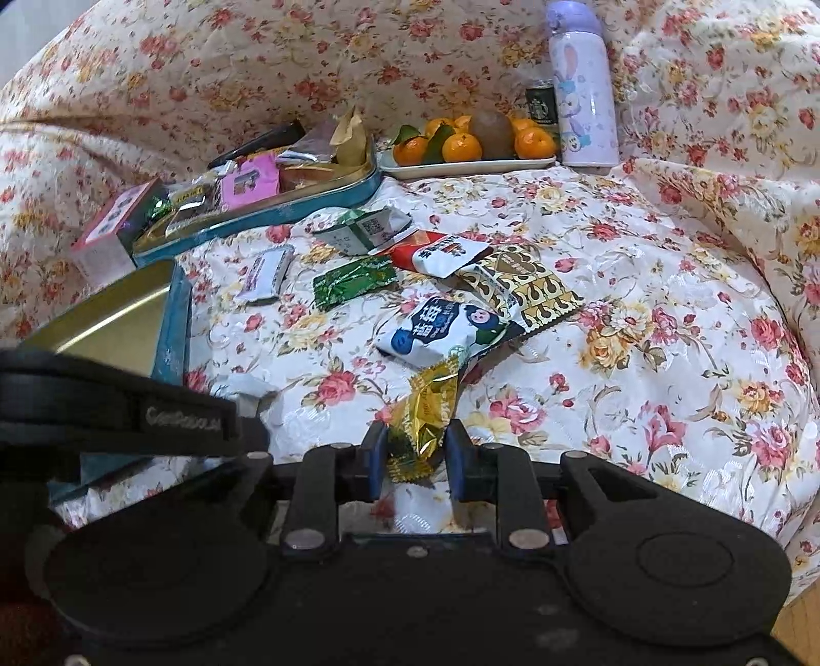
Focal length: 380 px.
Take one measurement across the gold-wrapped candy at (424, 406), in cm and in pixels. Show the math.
Physical size ≈ 5.0 cm
Endpoints: (399, 481), (440, 361)
Size in pixels = √((440 - 399)² + (481 - 361)²) = 127 px
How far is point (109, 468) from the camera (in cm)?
16.3
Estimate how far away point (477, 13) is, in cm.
31.4
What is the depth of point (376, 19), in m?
0.323
